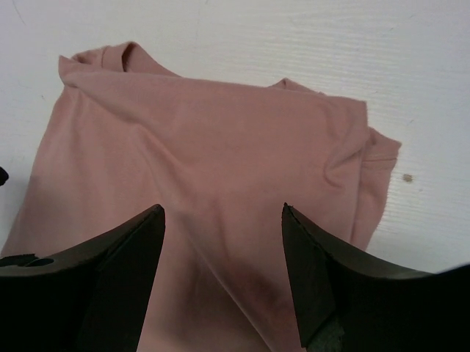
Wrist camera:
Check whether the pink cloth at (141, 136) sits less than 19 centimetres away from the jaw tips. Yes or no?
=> Yes.
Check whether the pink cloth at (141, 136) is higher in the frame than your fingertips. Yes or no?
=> Yes.
